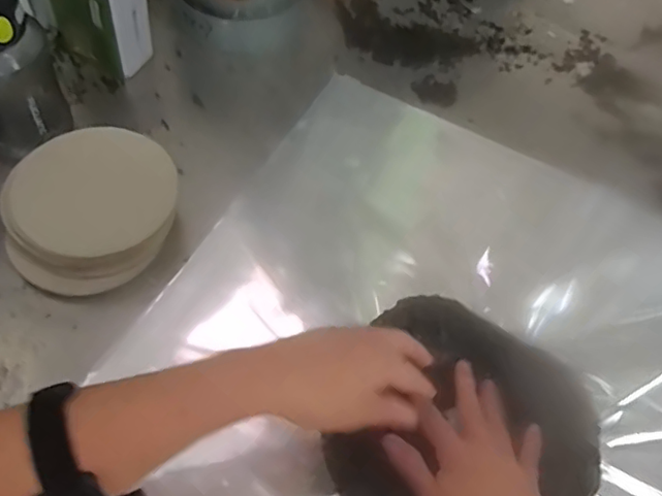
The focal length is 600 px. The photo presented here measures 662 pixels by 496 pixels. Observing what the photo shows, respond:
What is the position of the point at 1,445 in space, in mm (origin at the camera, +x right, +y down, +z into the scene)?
(-175, 105, 317)

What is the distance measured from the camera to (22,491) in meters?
0.314

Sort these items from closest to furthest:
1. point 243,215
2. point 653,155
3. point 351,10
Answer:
1. point 243,215
2. point 653,155
3. point 351,10

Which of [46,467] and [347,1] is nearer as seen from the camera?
[46,467]

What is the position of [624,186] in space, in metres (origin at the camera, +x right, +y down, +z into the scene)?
(0.336, -0.072, 0.698)

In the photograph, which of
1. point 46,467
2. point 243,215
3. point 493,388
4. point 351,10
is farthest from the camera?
point 351,10

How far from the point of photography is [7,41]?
1.639ft

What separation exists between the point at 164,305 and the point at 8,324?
0.139 m

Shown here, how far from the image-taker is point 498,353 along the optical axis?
0.498 meters

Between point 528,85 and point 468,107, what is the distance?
3.80 inches

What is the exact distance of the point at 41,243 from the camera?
0.514 m

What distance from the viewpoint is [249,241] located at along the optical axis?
1.942 feet

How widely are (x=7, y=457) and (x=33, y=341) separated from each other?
239 mm

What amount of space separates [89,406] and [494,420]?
0.303 m

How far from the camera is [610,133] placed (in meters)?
0.736

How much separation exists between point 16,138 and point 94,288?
0.647 ft

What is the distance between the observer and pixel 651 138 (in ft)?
2.417

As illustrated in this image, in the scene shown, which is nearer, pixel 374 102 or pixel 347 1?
pixel 374 102

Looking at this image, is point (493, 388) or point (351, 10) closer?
point (493, 388)

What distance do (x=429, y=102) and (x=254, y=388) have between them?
482 mm

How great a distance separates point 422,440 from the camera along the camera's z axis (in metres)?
0.433

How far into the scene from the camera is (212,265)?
576 millimetres

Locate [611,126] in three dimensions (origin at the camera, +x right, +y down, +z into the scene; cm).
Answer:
(34.4, -15.0, 74.4)
